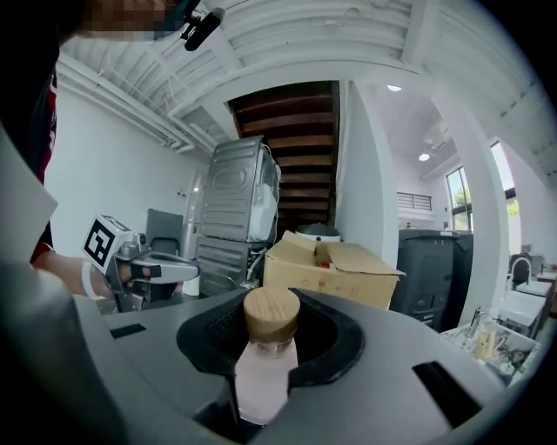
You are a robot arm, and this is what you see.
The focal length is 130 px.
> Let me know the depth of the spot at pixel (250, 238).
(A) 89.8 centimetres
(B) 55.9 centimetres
A
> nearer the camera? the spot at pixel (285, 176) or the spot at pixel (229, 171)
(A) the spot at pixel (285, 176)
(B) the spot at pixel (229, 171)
B
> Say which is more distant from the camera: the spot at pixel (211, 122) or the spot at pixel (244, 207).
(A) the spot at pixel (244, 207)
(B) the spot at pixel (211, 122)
B
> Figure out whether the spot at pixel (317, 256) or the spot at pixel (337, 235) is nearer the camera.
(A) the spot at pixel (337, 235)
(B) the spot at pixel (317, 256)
B
